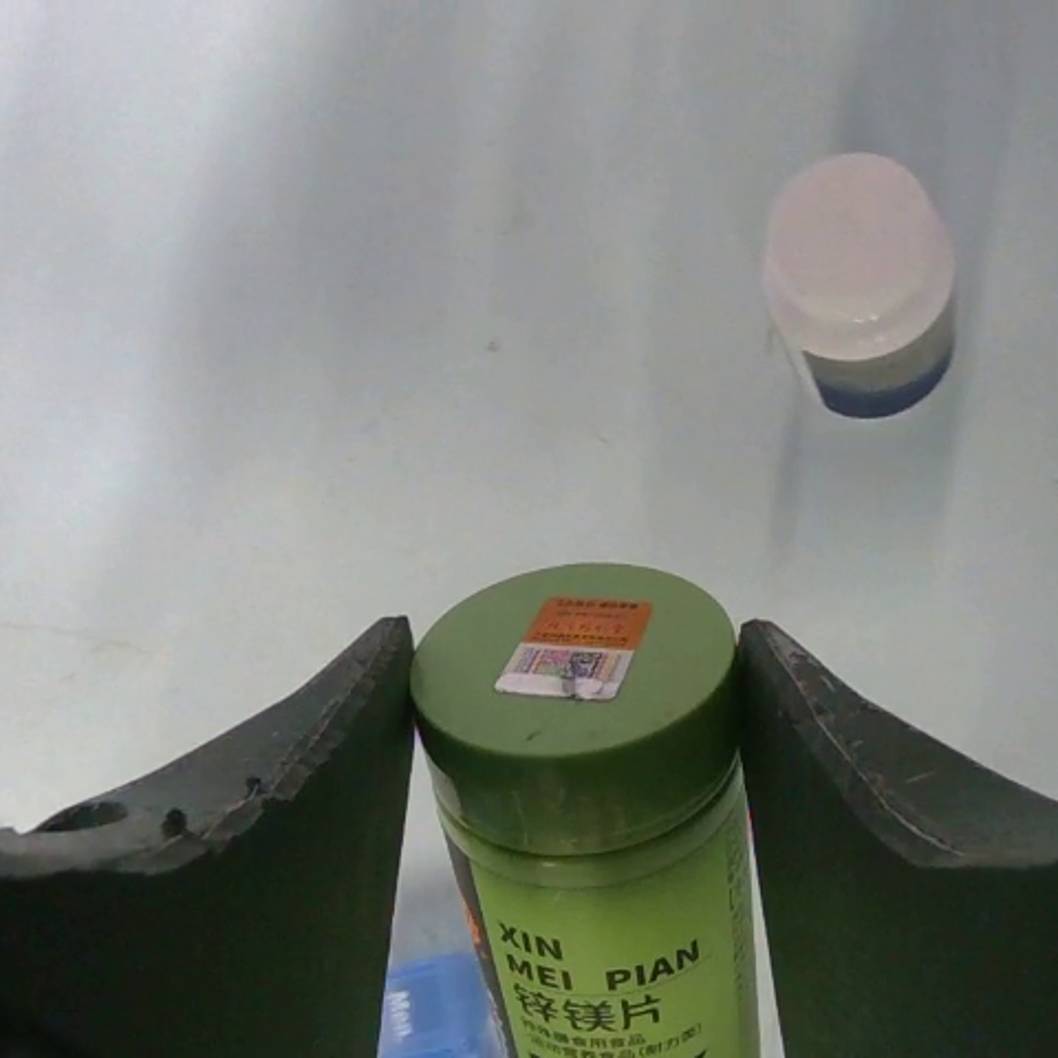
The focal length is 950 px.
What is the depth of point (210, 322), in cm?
41.3
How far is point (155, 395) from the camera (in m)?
0.417
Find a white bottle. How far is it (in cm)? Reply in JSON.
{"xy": [858, 281], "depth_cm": 23.2}
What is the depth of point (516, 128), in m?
0.376
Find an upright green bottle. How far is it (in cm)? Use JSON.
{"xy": [591, 882], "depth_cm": 12.8}
